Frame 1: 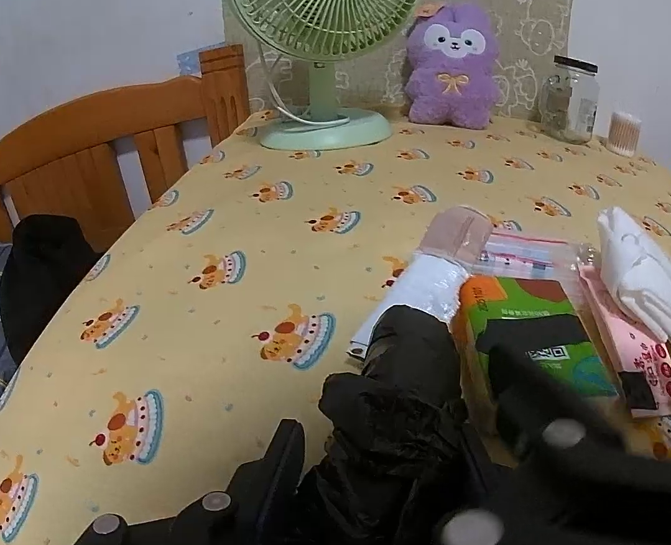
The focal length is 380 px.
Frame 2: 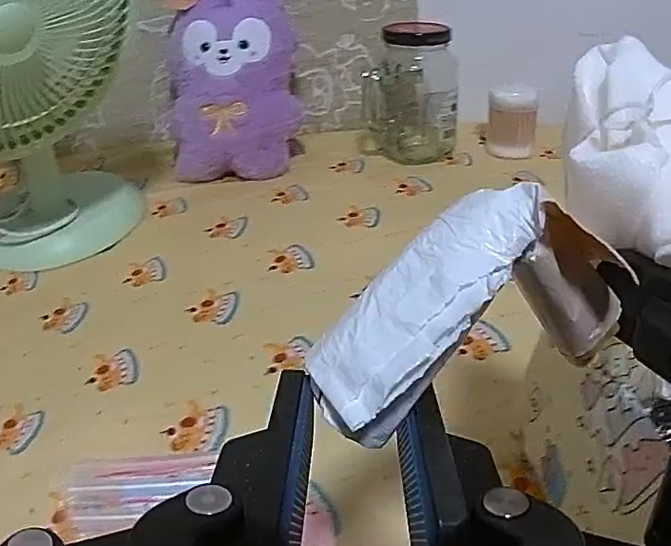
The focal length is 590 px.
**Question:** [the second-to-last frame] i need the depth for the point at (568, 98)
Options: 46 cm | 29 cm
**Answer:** 46 cm

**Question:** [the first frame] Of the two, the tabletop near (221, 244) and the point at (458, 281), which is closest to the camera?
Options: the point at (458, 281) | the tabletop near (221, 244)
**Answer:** the point at (458, 281)

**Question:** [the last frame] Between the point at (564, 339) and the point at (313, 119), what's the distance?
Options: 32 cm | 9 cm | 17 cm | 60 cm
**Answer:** 60 cm

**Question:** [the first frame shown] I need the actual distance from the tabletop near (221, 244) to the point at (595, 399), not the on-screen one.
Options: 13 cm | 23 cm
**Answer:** 23 cm

